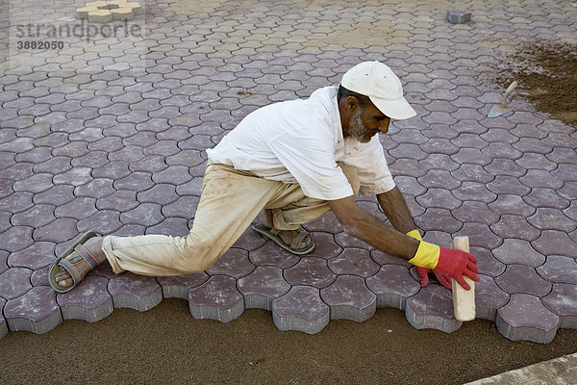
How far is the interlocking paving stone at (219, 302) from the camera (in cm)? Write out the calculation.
Endpoints: (188, 298), (243, 298)
Real size ≈ 29.0 cm
Size in pixels = 243 - 188 = 55 px
Focal length ≈ 550 px
Distance from the camera = focal length · real size / size in pixels = 550 · 29.0 / 55 = 290.0 cm
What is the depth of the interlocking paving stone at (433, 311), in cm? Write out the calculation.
Endpoints: (409, 322), (461, 322)
Real size ≈ 26.9 cm
Size in pixels = 461 - 409 = 52 px
Distance from the camera = focal length · real size / size in pixels = 550 · 26.9 / 52 = 284.5 cm
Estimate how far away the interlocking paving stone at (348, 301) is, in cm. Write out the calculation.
Endpoints: (321, 297), (376, 297)
Real size ≈ 28.7 cm
Size in pixels = 376 - 321 = 55 px
Distance from the camera = focal length · real size / size in pixels = 550 · 28.7 / 55 = 287.0 cm
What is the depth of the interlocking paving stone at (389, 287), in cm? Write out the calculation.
Endpoints: (366, 285), (419, 285)
Real size ≈ 28.2 cm
Size in pixels = 419 - 366 = 53 px
Distance from the camera = focal length · real size / size in pixels = 550 · 28.2 / 53 = 292.6 cm
